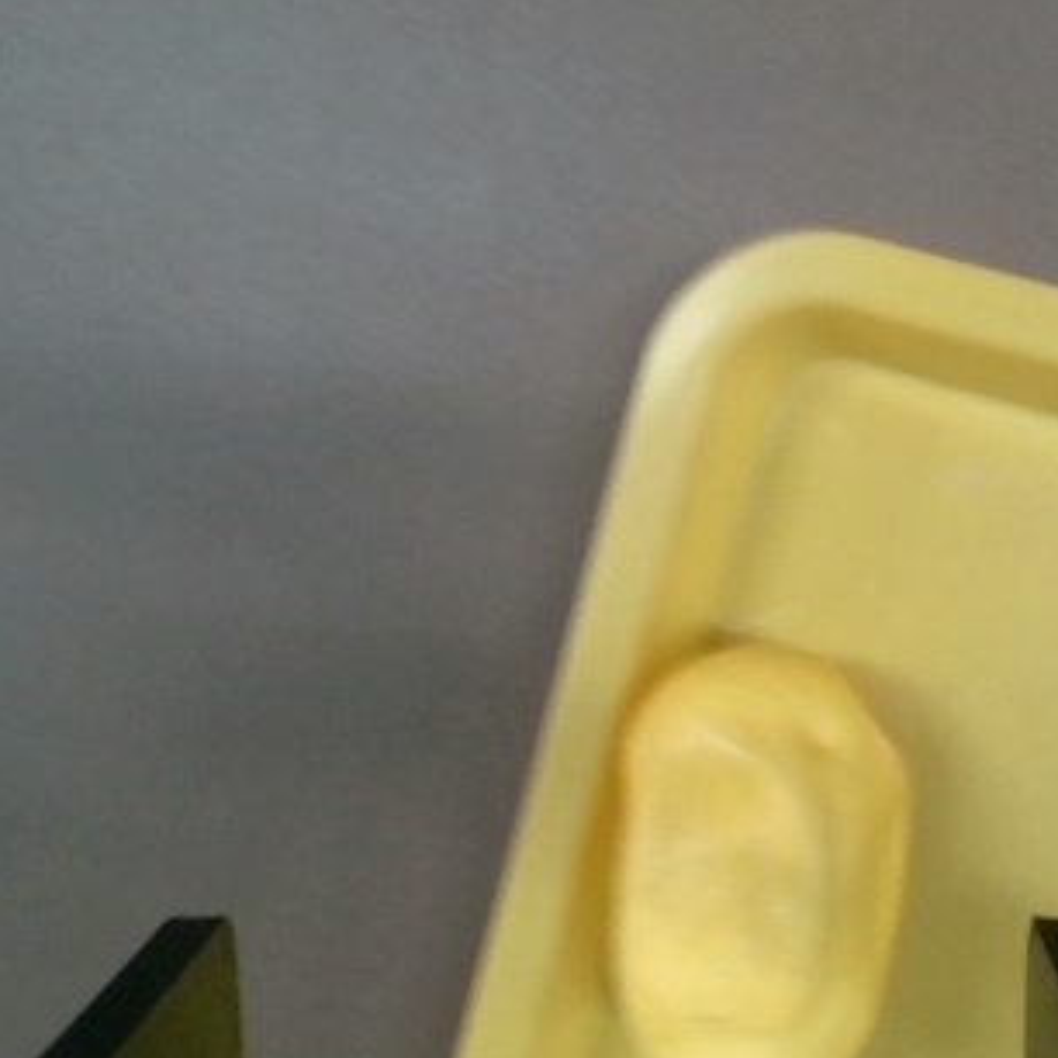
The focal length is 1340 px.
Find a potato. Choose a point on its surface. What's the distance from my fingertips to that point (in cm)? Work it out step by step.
Where the fingertips would meet: pixel (635, 1005), depth ≈ 16.4 cm
Potato: pixel (762, 866), depth ≈ 27.8 cm
Forward = object depth − fingertip depth = 27.8 − 16.4 = 11.4 cm
Right of the fingertips ≈ 1.9 cm
Down from the fingertips ≈ 1.4 cm
Straight-line distance = √(forward² + right² + down²) = √(11.4² + 1.9² + 1.4²) = 11.6 cm
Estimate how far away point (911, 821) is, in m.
0.301
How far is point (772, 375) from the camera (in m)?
0.297
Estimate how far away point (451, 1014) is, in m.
0.334
